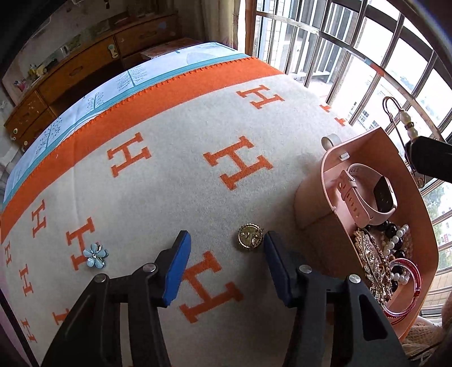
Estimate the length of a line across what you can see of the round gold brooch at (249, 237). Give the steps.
Physical size ≈ 2.0 cm
Edge pixels: (246, 249), (253, 223)
Size in the image = √((253 - 246)² + (249 - 223)²) = 27 px
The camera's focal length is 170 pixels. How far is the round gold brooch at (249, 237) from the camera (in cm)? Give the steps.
Depth = focal length · physical size / size in the image = 170 · 2.0 / 27 = 12.6 cm
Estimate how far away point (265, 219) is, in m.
0.133
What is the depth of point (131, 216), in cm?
13.3
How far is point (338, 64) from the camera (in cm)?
107.9
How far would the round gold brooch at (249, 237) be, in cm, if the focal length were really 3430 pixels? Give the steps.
Depth = focal length · physical size / size in the image = 3430 · 2.0 / 27 = 254.1 cm
